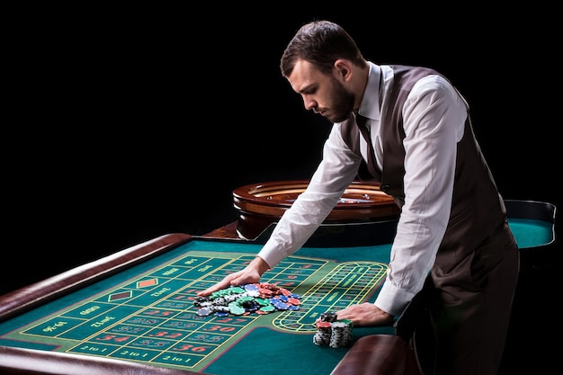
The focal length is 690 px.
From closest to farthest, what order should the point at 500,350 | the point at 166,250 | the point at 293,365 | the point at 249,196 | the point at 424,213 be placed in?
the point at 293,365
the point at 424,213
the point at 500,350
the point at 166,250
the point at 249,196

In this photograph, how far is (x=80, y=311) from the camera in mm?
2316

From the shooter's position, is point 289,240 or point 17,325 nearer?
point 17,325

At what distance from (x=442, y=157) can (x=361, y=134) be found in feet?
1.53

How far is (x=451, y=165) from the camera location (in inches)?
87.6

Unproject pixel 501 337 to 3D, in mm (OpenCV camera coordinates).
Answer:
(841, 574, 2648)

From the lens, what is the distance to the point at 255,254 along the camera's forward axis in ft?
10.2

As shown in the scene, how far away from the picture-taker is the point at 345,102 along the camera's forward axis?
2.46 metres

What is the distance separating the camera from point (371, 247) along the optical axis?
133 inches

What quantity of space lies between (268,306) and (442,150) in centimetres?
76

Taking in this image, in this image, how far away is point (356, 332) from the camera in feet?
6.74

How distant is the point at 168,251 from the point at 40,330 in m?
1.08

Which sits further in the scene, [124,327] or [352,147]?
[352,147]

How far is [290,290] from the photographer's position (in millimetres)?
2557

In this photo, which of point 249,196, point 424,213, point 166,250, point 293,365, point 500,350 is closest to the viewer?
point 293,365

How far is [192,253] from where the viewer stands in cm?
317

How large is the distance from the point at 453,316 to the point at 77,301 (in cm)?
136

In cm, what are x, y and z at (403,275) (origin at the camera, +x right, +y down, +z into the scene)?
(38, 27, 216)

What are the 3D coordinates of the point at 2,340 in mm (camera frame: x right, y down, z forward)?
(-826, 452, 2049)

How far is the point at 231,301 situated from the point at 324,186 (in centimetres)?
71

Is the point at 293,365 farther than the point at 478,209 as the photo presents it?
No

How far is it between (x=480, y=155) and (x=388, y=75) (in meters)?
0.43

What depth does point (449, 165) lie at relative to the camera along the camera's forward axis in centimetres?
222
